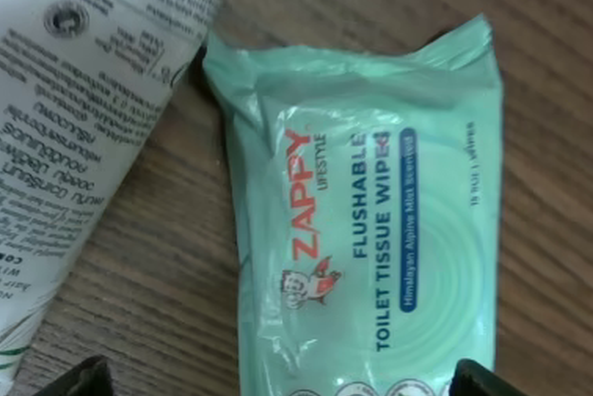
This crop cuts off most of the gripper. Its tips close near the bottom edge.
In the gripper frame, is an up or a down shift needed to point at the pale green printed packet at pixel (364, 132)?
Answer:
You'd move up.
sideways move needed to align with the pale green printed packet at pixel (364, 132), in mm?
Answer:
About 21 mm right.
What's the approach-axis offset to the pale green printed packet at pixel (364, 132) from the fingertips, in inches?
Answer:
Around 1.9 in to go.
